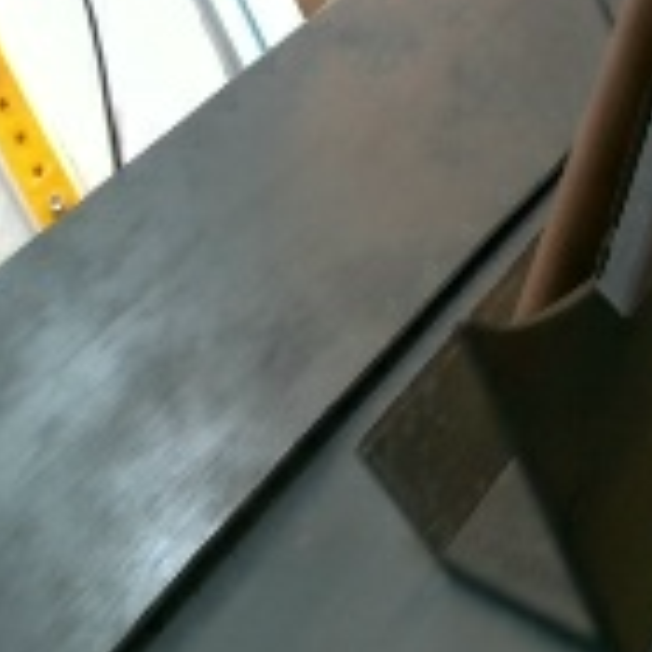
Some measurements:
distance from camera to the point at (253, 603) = 31.3 cm
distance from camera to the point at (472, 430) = 25.0 cm
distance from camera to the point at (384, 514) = 29.3 cm
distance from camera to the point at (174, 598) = 36.5 cm
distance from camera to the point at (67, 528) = 37.1 cm
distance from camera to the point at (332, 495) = 33.5 cm
